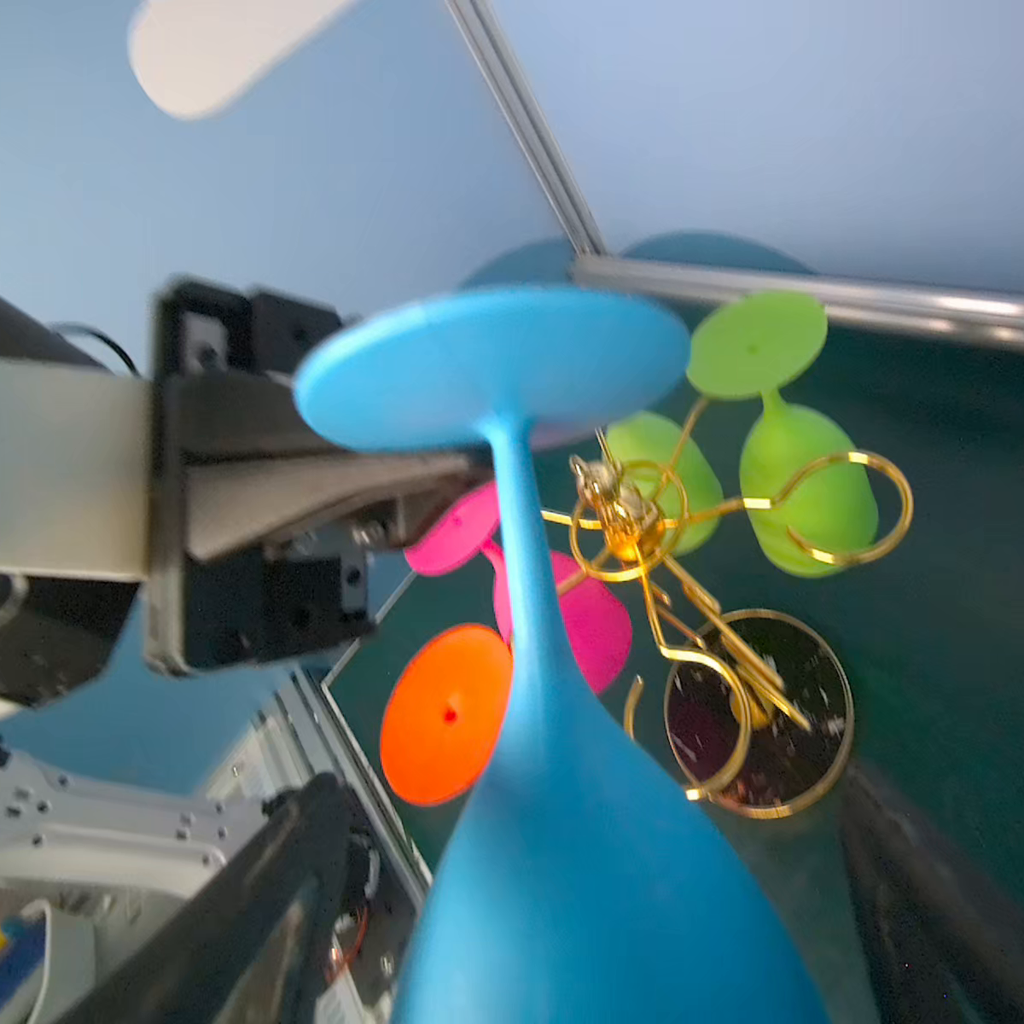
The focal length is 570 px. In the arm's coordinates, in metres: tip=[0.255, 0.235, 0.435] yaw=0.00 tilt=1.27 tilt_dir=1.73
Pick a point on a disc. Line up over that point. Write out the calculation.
Disc: at (446, 709)
Where the gripper would land: (573, 798)
Offset right in the image: about -0.128 m
Offset up in the image: about 0.082 m
Image right, in the arm's axes = (cos(yaw), sin(yaw)) = (cos(0.00), sin(0.00)) = (1.000, 0.000)
Image up, in the arm's axes = (-sin(yaw), cos(yaw)) = (0.000, 1.000)
Move = offset right * image right + offset up * image up = -0.128 * (1.000, 0.000) + 0.082 * (0.000, 1.000) = (-0.128, 0.082) m
Goal = tip + move = (0.255, 0.235) + (-0.128, 0.082) = (0.127, 0.317) m
Distance to move = sqrt((-0.128)^2 + 0.082^2) = 0.152 m
Lined up before moving (within 0.02 m)? 0.152 >= 0.02, so no
